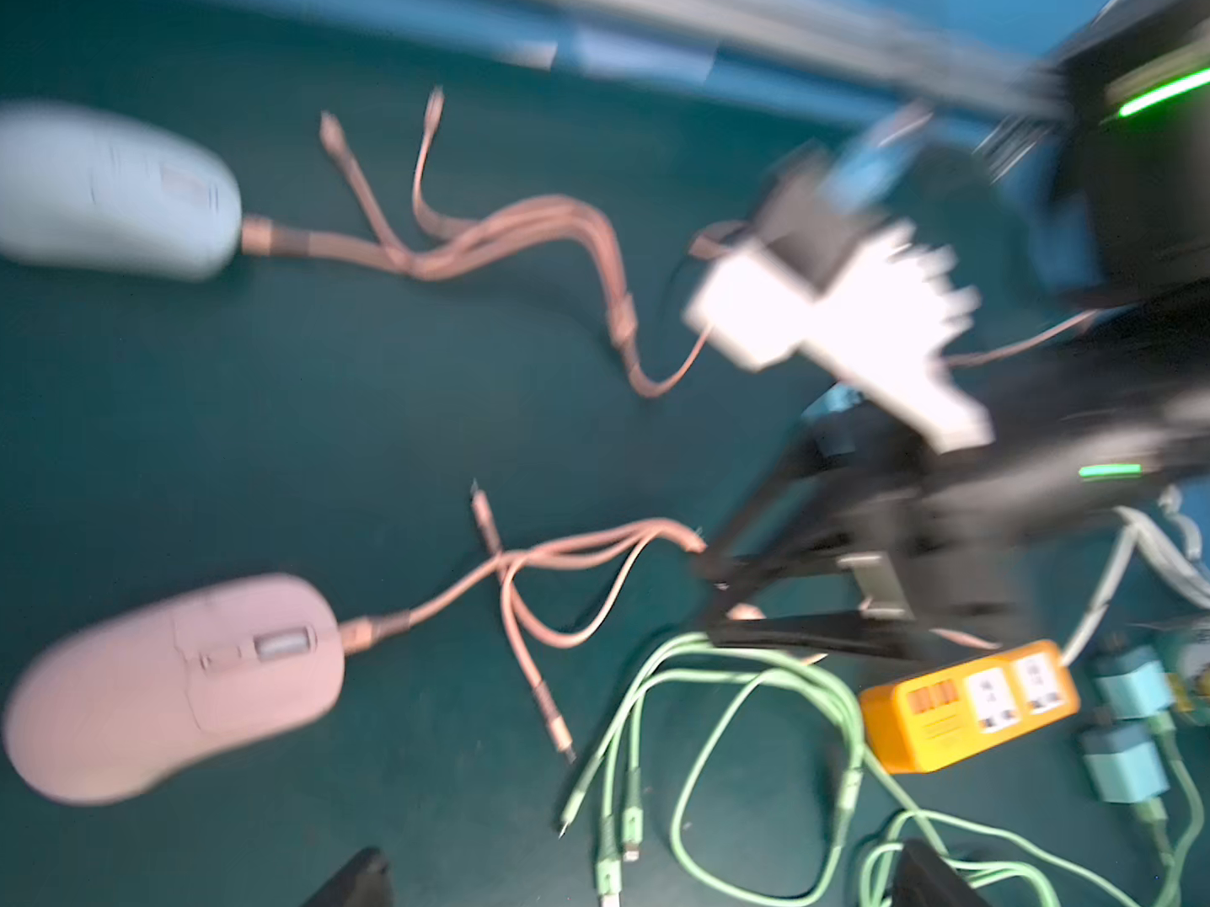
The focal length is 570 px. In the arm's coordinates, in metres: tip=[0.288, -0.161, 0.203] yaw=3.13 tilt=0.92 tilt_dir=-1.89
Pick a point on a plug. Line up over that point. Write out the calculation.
Plug: pixel (366, 629)
Spot straight below the gripper: (488, 813)
Gap right in the image ≈ -0.062 m
Gap up in the image ≈ 0.072 m
Image right, in the arm's axes = (cos(yaw), sin(yaw)) = (cos(3.13), sin(3.13)) = (-1.000, 0.012)
Image up, in the arm's axes = (-sin(yaw), cos(yaw)) = (-0.012, -1.000)
Move = gap right * image right + gap up * image up = -0.062 * (-1.000, 0.012) + 0.072 * (-0.012, -1.000) = (0.061, -0.073) m
Goal = tip + move = (0.288, -0.161) + (0.061, -0.073) = (0.349, -0.234) m
Length of the move = sqrt(0.061^2 + (-0.073)^2) = 0.095 m
Lined up before moving (within 0.02 m)? 0.095 >= 0.02, so no
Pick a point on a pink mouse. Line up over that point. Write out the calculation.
Pink mouse: pixel (174, 684)
Spot straight below the gripper: (488, 813)
Gap right in the image ≈ -0.122 m
Gap up in the image ≈ 0.044 m
Image right, in the arm's axes = (cos(yaw), sin(yaw)) = (cos(3.13), sin(3.13)) = (-1.000, 0.012)
Image up, in the arm's axes = (-sin(yaw), cos(yaw)) = (-0.012, -1.000)
Move = gap right * image right + gap up * image up = -0.122 * (-1.000, 0.012) + 0.044 * (-0.012, -1.000) = (0.121, -0.045) m
Goal = tip + move = (0.288, -0.161) + (0.121, -0.045) = (0.409, -0.206) m
Length of the move = sqrt(0.121^2 + (-0.045)^2) = 0.129 m
Lined up before moving (within 0.02 m)? 0.129 >= 0.02, so no
